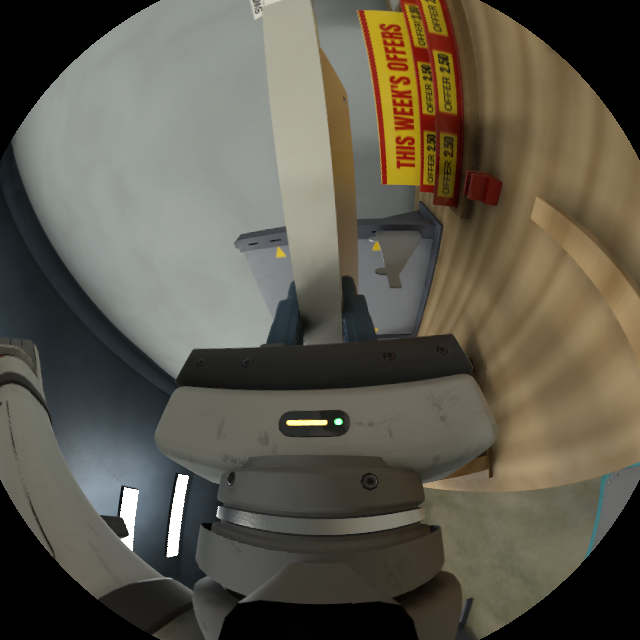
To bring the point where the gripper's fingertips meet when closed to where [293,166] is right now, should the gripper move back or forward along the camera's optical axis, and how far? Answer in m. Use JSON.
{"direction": "back", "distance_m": 0.087}

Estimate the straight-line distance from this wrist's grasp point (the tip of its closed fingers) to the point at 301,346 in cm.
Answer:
9.0

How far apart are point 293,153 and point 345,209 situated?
102mm

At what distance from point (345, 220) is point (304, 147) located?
0.341 feet

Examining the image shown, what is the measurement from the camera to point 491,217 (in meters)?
0.17

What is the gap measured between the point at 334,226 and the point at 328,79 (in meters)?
0.13

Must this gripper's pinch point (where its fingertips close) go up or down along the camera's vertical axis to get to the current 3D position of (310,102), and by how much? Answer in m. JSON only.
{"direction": "up", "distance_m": 0.064}

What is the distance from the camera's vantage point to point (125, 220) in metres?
0.52

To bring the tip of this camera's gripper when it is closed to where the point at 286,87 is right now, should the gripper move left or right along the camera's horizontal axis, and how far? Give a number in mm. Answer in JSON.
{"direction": "left", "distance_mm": 16}

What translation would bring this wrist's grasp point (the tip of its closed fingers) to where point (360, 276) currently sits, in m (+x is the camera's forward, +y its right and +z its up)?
(0.298, 0.087, 0.072)

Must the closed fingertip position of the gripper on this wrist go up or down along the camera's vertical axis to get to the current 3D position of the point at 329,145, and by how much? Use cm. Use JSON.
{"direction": "up", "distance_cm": 4.6}

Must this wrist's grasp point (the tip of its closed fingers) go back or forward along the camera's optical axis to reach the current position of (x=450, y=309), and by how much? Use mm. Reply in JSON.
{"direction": "forward", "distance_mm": 168}

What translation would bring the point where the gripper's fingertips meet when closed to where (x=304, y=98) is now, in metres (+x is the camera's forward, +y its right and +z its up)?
(-0.108, -0.008, 0.066)

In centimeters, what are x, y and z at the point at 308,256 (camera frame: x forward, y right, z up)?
(10.0, -0.5, 3.0)

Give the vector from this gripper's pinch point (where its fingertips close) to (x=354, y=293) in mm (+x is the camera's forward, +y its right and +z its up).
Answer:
(-30, 19, -7)

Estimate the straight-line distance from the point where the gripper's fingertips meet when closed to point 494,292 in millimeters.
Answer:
204

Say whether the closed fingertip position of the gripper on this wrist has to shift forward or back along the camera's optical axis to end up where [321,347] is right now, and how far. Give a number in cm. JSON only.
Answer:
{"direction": "back", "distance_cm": 8.5}

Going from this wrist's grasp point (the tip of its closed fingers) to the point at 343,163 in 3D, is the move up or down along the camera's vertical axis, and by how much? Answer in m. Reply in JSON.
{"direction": "up", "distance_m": 0.106}

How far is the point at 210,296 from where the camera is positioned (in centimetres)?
82.0

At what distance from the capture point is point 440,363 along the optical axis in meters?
0.07
